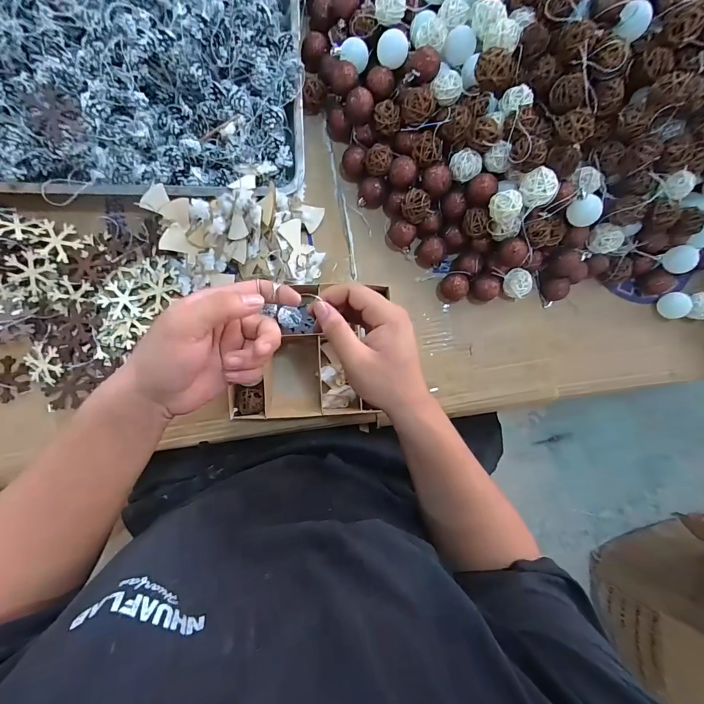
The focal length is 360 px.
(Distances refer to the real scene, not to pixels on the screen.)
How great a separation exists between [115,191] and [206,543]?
17.26 inches

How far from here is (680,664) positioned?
31.93 inches

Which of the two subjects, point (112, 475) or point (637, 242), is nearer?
point (112, 475)

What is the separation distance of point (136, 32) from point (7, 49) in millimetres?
131

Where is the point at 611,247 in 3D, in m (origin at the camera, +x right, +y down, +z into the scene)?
(0.355, -0.143, 0.493)

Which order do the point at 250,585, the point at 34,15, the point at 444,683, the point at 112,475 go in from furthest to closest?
the point at 34,15, the point at 112,475, the point at 250,585, the point at 444,683

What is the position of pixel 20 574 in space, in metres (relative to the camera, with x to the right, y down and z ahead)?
(-0.228, 0.153, 0.249)

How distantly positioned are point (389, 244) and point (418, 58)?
0.718 ft

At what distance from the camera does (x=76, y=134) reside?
0.415 m

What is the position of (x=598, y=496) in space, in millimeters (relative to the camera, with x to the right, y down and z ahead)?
(879, 516, 1285)

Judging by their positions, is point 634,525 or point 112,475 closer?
point 112,475

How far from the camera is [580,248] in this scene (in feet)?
1.649

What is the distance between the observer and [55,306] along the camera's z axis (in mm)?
452

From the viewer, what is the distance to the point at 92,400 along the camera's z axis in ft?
0.858

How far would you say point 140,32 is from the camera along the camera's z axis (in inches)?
15.96

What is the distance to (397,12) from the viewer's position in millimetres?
452

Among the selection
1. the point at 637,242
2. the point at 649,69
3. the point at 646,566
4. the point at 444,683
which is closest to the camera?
the point at 444,683

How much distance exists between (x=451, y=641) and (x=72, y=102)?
0.617m

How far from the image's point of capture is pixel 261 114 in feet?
1.513

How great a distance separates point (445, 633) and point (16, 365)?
556 millimetres

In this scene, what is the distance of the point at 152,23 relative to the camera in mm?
409

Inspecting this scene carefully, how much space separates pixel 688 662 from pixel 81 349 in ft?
4.399

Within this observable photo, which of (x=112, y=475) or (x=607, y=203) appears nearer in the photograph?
(x=112, y=475)
